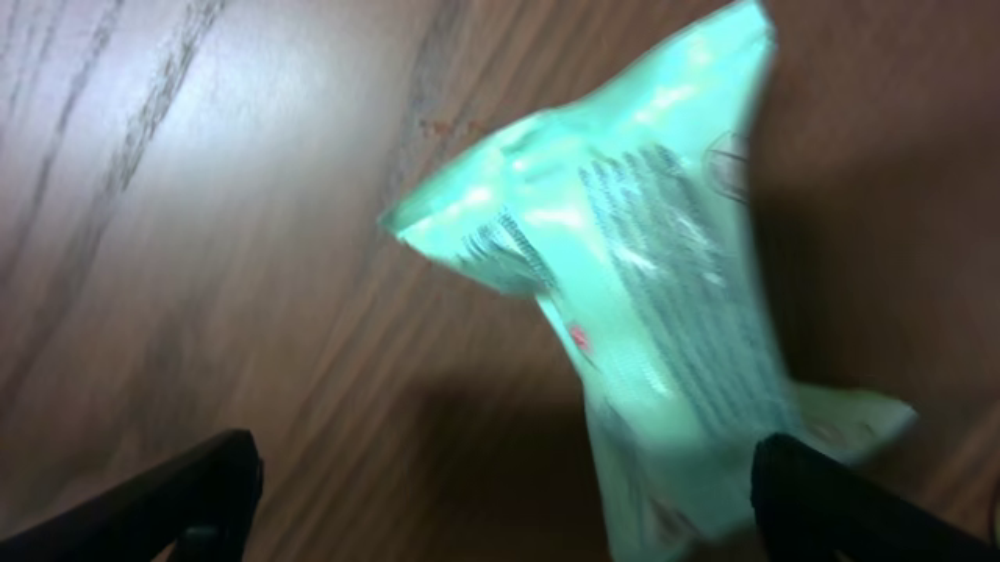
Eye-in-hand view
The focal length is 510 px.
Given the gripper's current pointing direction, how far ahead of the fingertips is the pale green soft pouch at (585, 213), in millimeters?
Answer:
~20 millimeters.
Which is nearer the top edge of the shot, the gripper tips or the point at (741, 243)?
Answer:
The point at (741, 243).
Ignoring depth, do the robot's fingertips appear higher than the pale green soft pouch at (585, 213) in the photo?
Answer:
No.
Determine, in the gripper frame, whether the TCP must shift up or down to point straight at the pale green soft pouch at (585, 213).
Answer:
Up.
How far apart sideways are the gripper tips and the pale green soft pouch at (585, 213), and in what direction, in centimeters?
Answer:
1.6 centimeters right.
